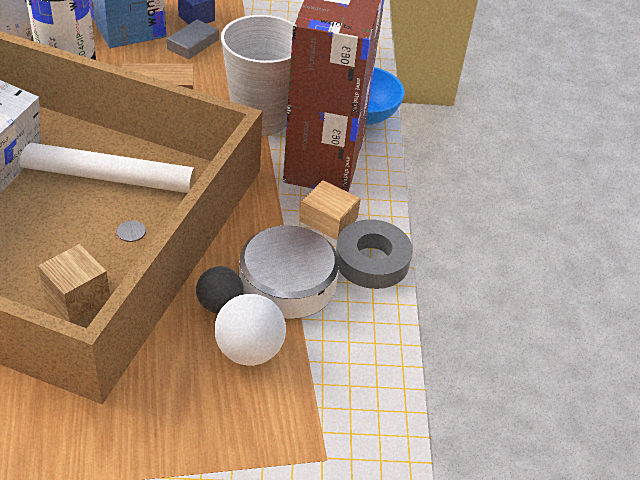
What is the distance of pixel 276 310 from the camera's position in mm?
694

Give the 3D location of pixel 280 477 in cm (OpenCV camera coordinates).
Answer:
(-2.9, 17.4, 64.7)

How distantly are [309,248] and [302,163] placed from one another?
117 millimetres

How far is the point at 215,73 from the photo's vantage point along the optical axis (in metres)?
0.988

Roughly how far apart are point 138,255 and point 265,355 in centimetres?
17.1

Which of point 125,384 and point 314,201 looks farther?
point 314,201

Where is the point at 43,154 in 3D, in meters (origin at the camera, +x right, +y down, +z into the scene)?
(-0.260, -0.081, 0.832)

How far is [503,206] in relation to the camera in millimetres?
2269

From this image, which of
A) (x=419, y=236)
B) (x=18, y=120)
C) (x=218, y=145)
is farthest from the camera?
(x=419, y=236)

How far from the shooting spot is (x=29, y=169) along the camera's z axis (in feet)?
2.791

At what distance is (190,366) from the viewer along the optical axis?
27.92 inches

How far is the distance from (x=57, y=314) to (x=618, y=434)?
1404mm

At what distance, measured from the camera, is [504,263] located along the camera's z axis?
2.127m

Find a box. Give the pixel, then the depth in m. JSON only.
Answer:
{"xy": [329, 90], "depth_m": 0.781}

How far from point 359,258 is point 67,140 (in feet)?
1.072

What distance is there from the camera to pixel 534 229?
7.278ft

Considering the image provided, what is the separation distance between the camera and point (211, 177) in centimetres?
75.6

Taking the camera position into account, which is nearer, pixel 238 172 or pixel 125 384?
pixel 125 384
